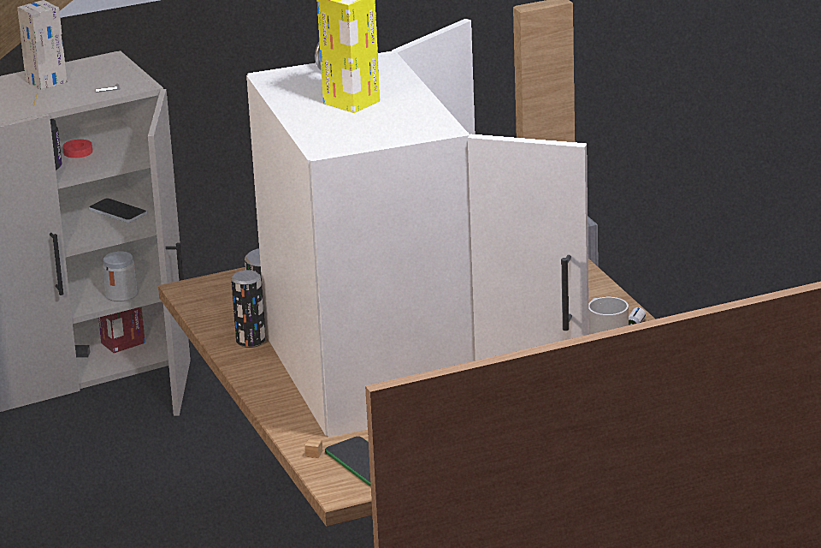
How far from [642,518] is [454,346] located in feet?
1.650

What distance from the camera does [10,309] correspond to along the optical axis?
6.319 m

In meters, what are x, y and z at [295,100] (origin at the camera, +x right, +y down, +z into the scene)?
(-0.195, -0.293, 4.467)

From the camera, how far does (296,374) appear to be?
15.112 feet

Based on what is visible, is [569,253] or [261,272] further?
[261,272]

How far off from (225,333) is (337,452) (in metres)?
0.510

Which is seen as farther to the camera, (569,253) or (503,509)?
(569,253)

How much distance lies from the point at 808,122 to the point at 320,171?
3806 millimetres

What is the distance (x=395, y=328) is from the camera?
4.411 m

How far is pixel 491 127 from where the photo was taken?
25.837 ft

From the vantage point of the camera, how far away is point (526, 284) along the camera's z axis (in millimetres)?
4385

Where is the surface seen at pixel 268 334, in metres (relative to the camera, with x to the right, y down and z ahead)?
(-0.258, 0.109, 4.781)

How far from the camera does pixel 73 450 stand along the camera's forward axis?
20.454 feet

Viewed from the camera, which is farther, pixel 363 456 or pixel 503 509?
pixel 363 456

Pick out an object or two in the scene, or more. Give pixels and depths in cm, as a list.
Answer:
- can [248, 308]: 472.2 cm
- block [313, 448]: 438.9 cm

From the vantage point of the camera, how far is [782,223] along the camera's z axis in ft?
23.590

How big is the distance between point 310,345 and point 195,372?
2.134m

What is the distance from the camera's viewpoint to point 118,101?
20.520 ft
